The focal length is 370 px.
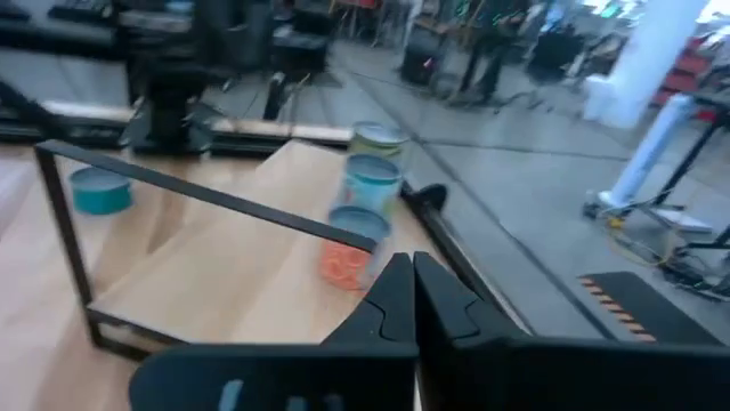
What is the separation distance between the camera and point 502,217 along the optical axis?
2.499 meters

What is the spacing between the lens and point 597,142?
4312 mm

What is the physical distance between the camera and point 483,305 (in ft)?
0.237

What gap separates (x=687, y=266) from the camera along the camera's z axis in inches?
93.73

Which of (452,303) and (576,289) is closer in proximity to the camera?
(452,303)

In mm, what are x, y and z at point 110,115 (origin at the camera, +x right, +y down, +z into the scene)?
(-450, -160, 633)

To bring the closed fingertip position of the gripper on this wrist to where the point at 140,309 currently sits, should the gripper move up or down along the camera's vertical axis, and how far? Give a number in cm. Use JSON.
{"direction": "down", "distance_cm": 6.4}

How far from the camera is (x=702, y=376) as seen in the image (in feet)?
0.114

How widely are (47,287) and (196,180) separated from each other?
24.1 cm

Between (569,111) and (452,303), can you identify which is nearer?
(452,303)

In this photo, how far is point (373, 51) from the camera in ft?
15.822

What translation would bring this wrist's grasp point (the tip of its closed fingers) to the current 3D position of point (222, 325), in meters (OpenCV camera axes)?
(-0.131, 0.078, 0.193)

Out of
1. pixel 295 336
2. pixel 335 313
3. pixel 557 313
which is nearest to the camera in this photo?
pixel 295 336

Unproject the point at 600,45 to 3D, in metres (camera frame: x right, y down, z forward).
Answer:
(2.557, -1.806, 4.041)

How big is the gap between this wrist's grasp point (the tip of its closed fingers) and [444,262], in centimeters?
43.6

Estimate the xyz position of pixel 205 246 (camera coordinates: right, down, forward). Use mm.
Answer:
(-168, 39, 379)

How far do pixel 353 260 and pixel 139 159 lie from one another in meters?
0.426

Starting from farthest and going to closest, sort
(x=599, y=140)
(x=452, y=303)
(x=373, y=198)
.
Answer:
(x=599, y=140)
(x=373, y=198)
(x=452, y=303)

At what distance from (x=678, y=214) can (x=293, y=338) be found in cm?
348.6

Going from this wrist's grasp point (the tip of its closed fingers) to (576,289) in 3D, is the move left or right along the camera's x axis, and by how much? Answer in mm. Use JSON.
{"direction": "right", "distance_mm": 1110}

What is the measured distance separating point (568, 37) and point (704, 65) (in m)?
1.282

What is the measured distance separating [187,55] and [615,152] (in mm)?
4706

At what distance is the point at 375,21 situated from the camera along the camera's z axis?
14.953 feet

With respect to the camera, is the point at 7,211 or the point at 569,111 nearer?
the point at 7,211

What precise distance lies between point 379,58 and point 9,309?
4910mm

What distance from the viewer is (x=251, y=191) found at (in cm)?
48.7

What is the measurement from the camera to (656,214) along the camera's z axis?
275.8cm
